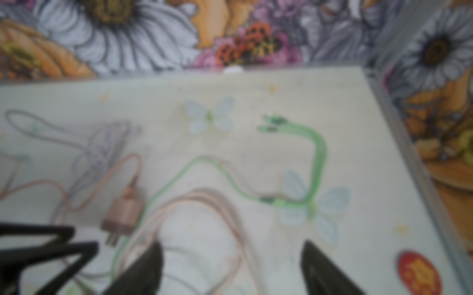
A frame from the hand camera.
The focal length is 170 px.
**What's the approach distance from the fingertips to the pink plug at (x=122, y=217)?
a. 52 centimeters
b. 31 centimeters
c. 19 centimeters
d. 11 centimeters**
d

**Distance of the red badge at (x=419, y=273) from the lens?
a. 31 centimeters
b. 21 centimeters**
b

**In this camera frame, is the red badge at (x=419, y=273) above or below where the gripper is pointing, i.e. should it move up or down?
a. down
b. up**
a

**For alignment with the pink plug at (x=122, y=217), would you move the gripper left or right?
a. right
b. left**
b

